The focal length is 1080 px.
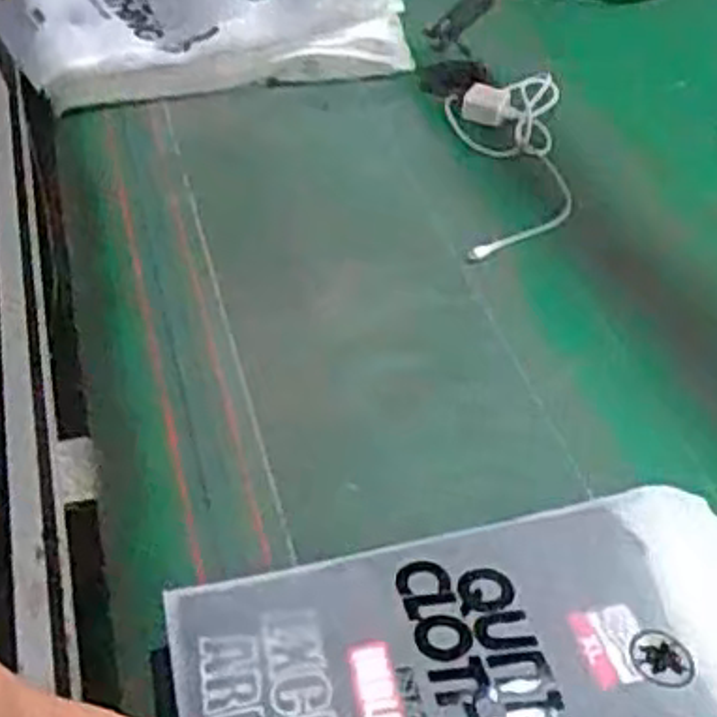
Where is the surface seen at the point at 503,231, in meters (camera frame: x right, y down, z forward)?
(0.138, -0.120, 1.024)

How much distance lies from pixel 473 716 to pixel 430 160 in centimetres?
66.4

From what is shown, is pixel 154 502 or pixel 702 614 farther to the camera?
pixel 154 502

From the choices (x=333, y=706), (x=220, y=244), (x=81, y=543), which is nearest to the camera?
(x=333, y=706)

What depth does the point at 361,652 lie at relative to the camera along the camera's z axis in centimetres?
62.1

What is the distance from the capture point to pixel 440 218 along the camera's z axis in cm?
104.2

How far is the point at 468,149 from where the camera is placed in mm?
1130

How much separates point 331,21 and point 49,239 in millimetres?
422

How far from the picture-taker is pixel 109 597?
73.9 cm

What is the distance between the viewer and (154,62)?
121.4cm

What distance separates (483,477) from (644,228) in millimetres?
370

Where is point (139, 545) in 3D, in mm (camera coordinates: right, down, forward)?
(-157, 134, 771)

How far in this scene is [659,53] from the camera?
1.300 metres

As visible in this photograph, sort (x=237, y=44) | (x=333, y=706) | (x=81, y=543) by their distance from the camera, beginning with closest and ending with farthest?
(x=333, y=706)
(x=81, y=543)
(x=237, y=44)

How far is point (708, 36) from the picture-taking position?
1.275m

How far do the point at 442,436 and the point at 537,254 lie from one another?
9.80 inches

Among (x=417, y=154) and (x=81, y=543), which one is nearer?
(x=81, y=543)

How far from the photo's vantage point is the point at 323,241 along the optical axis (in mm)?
1048

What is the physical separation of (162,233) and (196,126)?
207mm

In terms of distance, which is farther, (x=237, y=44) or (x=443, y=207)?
(x=237, y=44)

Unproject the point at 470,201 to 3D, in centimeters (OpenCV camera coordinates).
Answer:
(11.0, -15.4, 106.2)

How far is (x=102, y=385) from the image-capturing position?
35.38 inches

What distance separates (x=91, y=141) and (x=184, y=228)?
0.201 m
